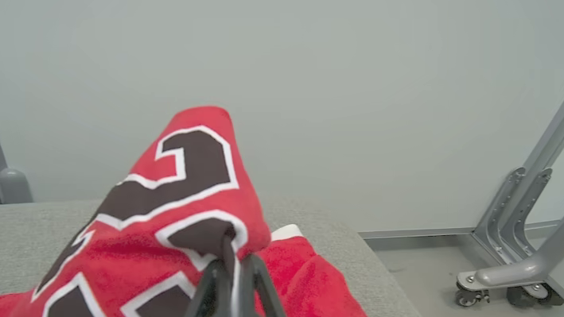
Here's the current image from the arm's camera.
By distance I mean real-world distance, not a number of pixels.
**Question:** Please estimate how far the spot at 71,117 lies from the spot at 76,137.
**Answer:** 3.2 centimetres

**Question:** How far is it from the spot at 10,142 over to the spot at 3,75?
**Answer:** 9.8 centimetres

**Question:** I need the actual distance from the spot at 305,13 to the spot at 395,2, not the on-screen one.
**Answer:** 13.1 centimetres

